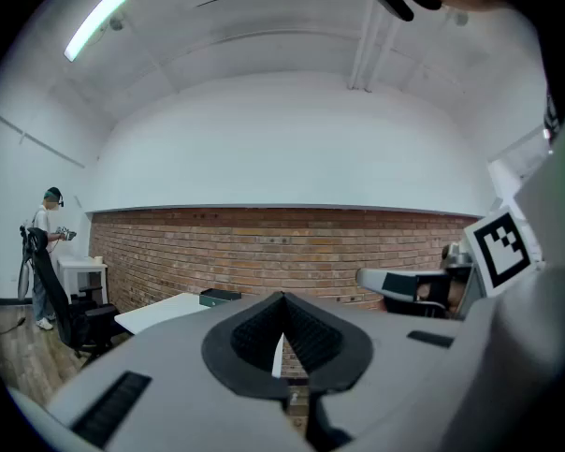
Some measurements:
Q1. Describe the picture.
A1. A wide-angle view past a dark gripper shows a room with a brick and white wall, a person standing by a white table and a black office chair on the left, and a black-and-white square marker on the right.

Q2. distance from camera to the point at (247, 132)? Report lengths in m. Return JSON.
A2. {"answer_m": 0.992}

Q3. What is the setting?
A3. It is an indoor room with a wood-look floor and a wall that is brick below and white above.

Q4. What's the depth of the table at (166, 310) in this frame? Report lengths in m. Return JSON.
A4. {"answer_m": 0.627}

